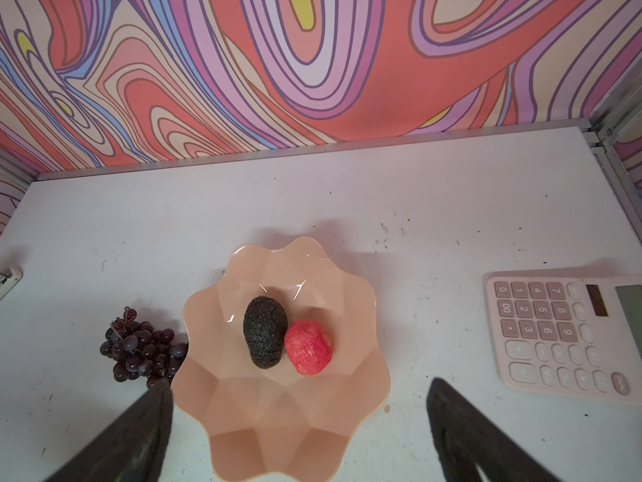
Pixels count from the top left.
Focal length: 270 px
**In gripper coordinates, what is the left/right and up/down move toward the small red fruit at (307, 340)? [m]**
right by 0.006 metres / down by 0.149 metres

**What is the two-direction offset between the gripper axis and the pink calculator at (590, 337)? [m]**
right by 0.322 metres / down by 0.136 metres

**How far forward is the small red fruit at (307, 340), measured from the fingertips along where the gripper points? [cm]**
17.1 centimetres

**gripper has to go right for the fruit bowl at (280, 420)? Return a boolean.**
false

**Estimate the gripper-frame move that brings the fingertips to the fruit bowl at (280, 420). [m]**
left by 0.025 metres / down by 0.232 metres / forward by 0.134 metres

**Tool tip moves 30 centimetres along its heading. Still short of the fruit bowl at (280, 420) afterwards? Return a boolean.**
false

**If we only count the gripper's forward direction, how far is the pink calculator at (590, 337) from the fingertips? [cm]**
16.4 centimetres

